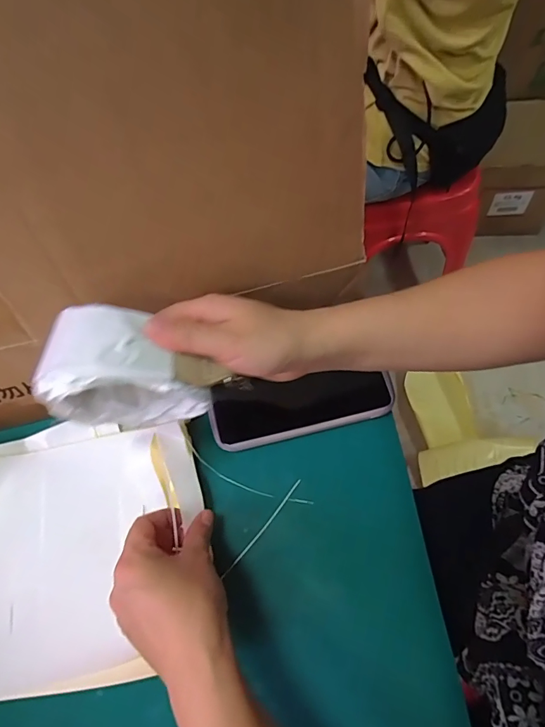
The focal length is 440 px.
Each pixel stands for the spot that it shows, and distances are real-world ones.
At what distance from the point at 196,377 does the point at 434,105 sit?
0.623m

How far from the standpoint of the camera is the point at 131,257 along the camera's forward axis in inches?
12.12

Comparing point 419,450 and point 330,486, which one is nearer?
point 330,486

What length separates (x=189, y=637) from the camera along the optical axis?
261 millimetres

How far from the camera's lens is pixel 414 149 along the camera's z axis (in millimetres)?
714

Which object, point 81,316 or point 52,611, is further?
point 52,611

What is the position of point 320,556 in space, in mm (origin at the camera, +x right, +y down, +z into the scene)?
(40, 160, 363)

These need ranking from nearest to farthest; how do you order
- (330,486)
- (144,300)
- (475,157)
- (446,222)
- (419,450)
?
(144,300) < (330,486) < (475,157) < (446,222) < (419,450)

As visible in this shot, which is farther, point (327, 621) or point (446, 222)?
point (446, 222)

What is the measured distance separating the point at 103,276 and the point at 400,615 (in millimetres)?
343

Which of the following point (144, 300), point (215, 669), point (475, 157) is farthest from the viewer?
point (475, 157)

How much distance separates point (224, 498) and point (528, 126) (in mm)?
1233

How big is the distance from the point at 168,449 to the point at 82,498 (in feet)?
0.313

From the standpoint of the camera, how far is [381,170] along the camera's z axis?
2.479 ft

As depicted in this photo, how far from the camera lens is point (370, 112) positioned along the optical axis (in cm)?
71.3

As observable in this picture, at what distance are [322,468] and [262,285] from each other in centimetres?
16.9

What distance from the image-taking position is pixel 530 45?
37.60 inches

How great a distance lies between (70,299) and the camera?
1.065 feet

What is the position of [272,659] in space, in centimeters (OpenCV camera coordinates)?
(0.0, 22.1, 32.7)

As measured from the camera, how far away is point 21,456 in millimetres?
404

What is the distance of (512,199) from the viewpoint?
4.090ft

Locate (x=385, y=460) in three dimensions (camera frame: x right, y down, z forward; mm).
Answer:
(100, 86, 387)

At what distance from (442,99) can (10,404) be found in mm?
703
